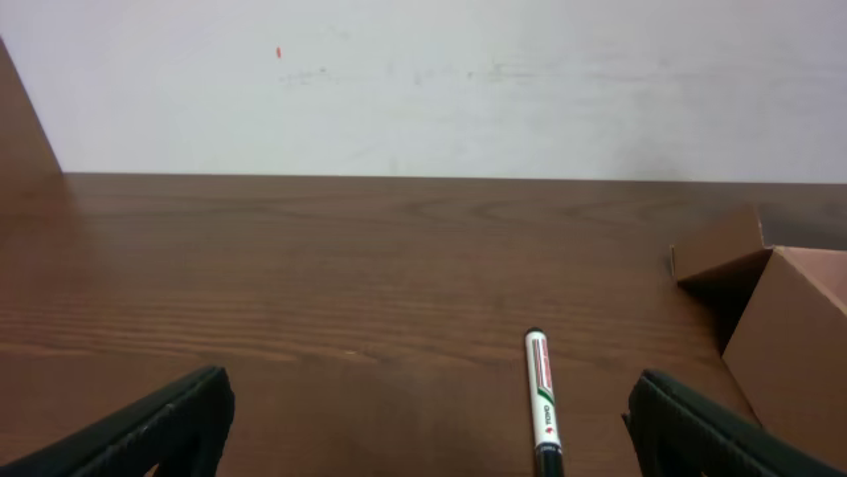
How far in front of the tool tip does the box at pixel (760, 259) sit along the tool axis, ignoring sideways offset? ~7.2in
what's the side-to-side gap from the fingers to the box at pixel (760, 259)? Right: 8.9in
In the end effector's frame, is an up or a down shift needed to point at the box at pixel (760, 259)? Down
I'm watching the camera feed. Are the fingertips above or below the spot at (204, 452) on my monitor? Above
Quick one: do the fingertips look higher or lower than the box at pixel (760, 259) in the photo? Lower
